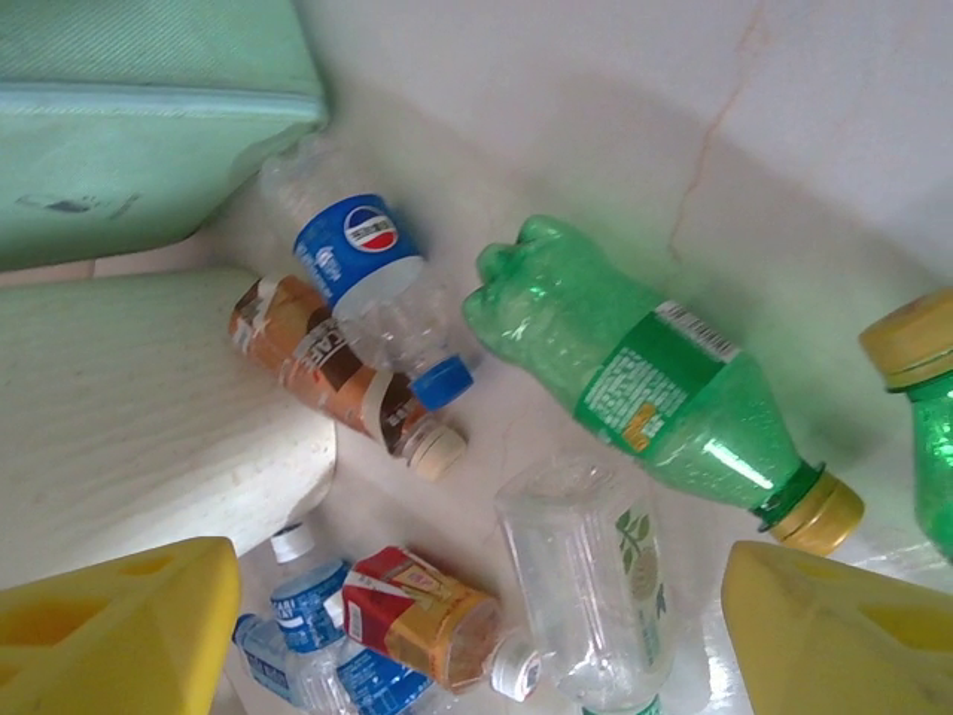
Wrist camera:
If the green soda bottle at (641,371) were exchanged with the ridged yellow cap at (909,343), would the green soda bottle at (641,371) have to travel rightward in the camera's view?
yes
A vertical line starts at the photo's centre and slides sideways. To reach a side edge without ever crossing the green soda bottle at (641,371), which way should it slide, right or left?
left
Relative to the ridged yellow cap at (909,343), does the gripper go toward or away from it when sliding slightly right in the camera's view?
toward
